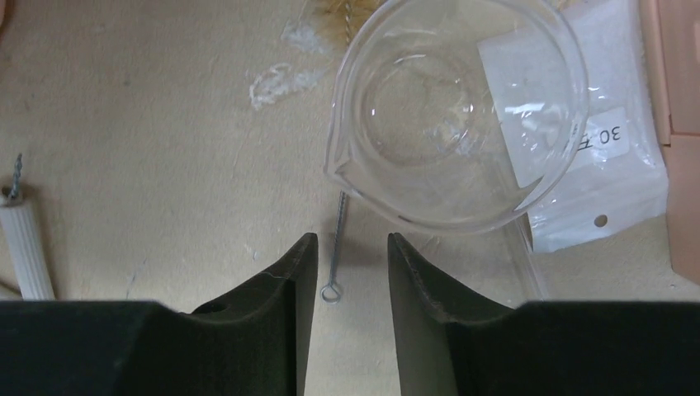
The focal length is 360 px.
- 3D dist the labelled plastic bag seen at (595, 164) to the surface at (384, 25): 0.10 meters.
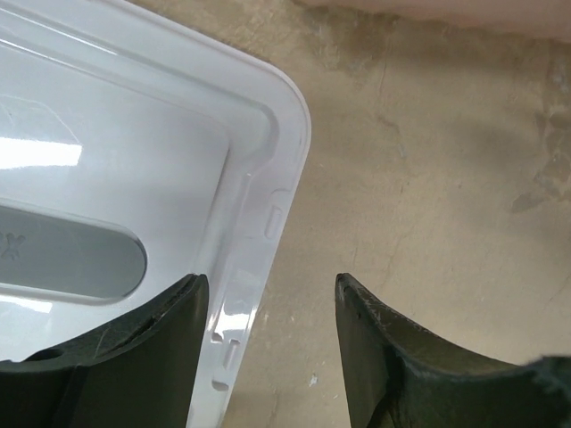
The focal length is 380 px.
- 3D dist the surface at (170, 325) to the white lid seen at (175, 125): 0.11 meters.
